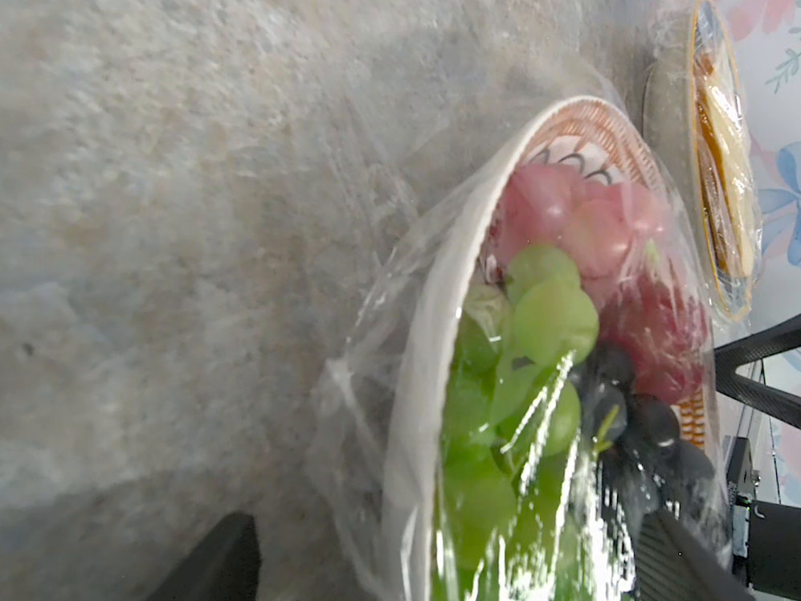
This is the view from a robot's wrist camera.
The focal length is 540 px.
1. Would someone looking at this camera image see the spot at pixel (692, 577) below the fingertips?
Yes.
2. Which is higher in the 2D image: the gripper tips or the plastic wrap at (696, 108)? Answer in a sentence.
The plastic wrap at (696, 108) is higher in the 2D image.
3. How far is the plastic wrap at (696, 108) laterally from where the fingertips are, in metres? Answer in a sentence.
The lateral move that lines the hand up with the plastic wrap at (696, 108) is 0.137 m right.
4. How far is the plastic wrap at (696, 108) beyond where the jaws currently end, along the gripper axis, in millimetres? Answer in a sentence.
The axial distance from the jaws to the plastic wrap at (696, 108) is 234 mm.
